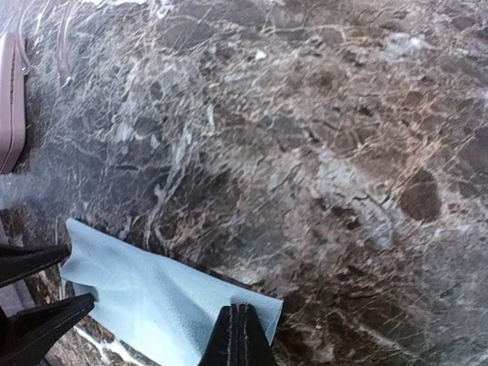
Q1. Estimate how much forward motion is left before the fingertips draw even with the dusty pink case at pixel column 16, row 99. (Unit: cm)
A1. 13.1 centimeters

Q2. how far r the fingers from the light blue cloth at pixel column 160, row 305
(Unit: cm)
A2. 4.2 centimeters

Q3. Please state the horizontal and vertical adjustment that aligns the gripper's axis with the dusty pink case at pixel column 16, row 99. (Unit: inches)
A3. 8.2 inches left and 3.2 inches up

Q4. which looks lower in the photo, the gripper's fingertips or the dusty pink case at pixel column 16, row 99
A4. the gripper's fingertips

